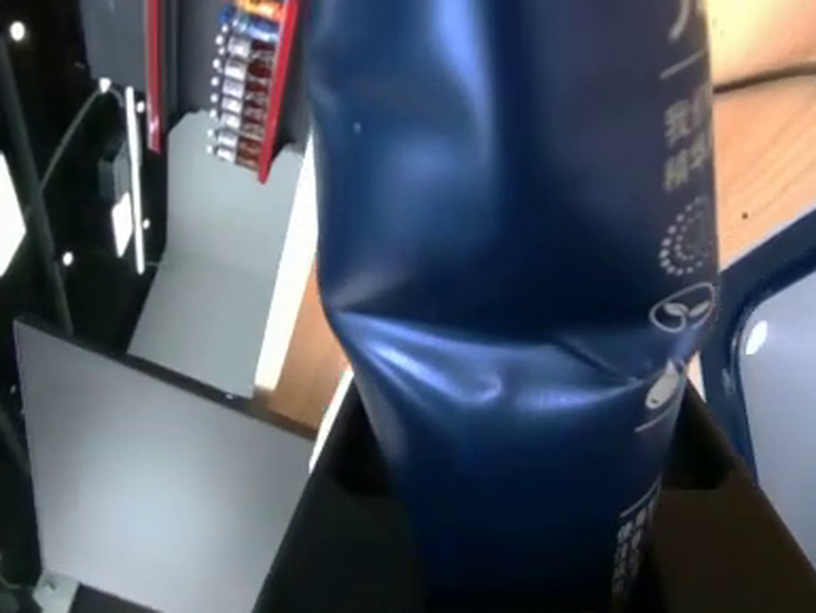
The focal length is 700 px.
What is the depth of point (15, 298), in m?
3.93
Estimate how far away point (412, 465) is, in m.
0.06
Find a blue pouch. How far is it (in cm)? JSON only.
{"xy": [511, 90], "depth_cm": 4.7}
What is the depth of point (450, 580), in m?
0.07
